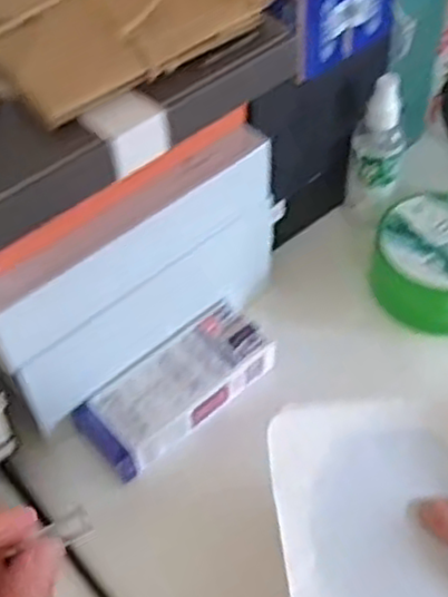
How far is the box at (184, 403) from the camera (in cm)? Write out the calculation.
Opposite edges: (95, 450), (258, 325)
True size ≈ 13.8 cm
Apparent size = sqrt((258 - 95)^2 + (450 - 325)^2) = 205 px
Focal length ≈ 780 px
Depth = focal length * true size / apparent size = 780 * 13.8 / 205 = 52.5 cm
